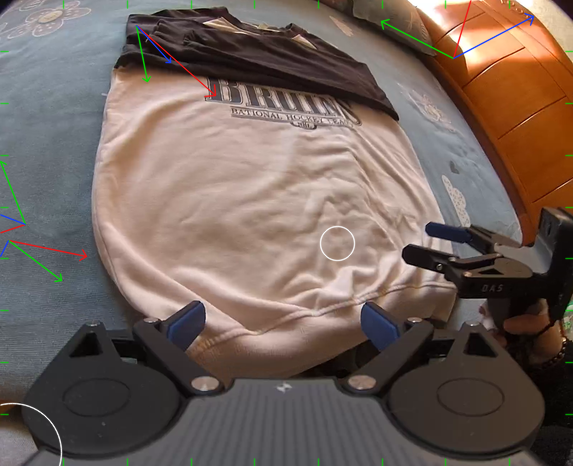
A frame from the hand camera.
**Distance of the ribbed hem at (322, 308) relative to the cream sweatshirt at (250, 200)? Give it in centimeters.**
11.0 centimeters

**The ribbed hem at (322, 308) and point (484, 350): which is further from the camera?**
The ribbed hem at (322, 308)

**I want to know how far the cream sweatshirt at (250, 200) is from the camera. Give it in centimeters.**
22.9 centimeters

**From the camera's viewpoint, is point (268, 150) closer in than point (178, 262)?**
No

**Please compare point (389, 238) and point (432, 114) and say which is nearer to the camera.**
Point (389, 238)

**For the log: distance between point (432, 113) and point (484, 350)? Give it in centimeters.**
72.2 centimeters

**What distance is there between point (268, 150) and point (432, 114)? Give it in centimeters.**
57.5 centimeters

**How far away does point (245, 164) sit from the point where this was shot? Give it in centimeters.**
24.2 centimeters

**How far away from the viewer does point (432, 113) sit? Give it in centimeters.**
58.1 centimeters

